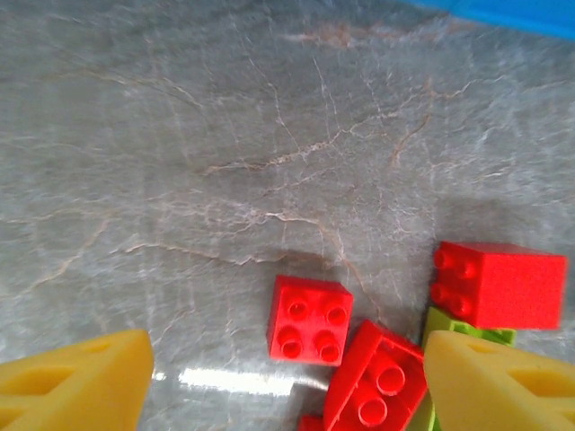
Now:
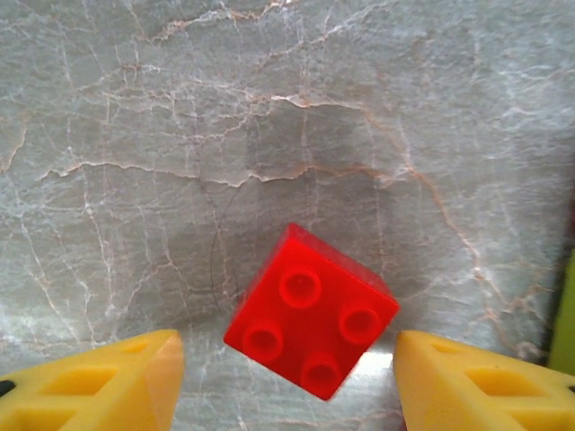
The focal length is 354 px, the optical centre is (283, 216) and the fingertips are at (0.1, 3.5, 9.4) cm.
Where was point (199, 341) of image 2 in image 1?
[206, 362]
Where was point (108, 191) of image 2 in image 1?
[157, 263]
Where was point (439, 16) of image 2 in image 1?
[361, 177]
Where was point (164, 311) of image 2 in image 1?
[186, 342]
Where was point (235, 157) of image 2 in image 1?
[242, 247]
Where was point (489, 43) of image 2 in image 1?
[386, 194]
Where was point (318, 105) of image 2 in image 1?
[293, 220]
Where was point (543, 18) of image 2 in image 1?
[413, 184]
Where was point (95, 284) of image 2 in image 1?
[140, 323]
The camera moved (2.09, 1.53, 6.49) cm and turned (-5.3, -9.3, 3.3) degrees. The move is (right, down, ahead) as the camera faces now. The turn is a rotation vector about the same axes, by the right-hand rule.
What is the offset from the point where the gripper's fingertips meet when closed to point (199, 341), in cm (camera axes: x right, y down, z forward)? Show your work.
Match in image 1: (206, 362)
Lens distortion: small
Corrected for the turn = (206, 362) rotated by (5.3, 9.3, -3.3) degrees = (273, 325)
Parallax in x = 273 − 199 = 74 px
Pixels from centre = 273 − 283 = -10 px
Depth = (focal length × move right − pixels from centre × move ahead) ÷ parallax = (354 × 2.09 − (-10) × 6.49) ÷ 74 = (739.86 − (-64.9)) ÷ 74 = 804.76 ÷ 74 = 10.9 cm
Right of the camera = (x − centre x) × depth ÷ focal length = (199 − 283) × 10.9 ÷ 354 = -2.6 cm
Down from the camera = (y − centre y) × depth ÷ focal length = (341 − 216) × 10.9 ÷ 354 = 3.8 cm
From the fingertips = (right, down, depth) − fingertips = (-2.6, 3.8, 10.9) − (0.1, 3.5, 9.4) = (-2.7, 0.3, 1.5) cm
If I closed now, would that point be between the fingertips? maybe
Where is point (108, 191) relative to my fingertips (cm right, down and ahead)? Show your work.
Match in image 1: (157, 263)
Lens distortion: small
Corrected for the turn = (157, 263) rotated by (5.3, 9.3, -3.3) degrees = (221, 234)
Parallax in x = 221 − 108 = 113 px
Pixels from centre = 221 − 283 = -62 px
Depth = (focal length × move right − pixels from centre × move ahead) ÷ parallax = (354 × 2.09 − (-62) × 6.49) ÷ 113 = (739.86 − (-402.38)) ÷ 113 = 1142.24 ÷ 113 = 10.1 cm
Right of the camera = (x − centre x) × depth ÷ focal length = (108 − 283) × 10.1 ÷ 354 = -5.0 cm
Down from the camera = (y − centre y) × depth ÷ focal length = (191 − 216) × 10.1 ÷ 354 = -0.7 cm
From the fingertips = (right, down, depth) − fingertips = (-5.0, -0.7, 10.1) − (0.1, 3.5, 9.4) = (-5.1, -4.2, 0.7) cm
If I closed now, would that point be between the fingertips? no
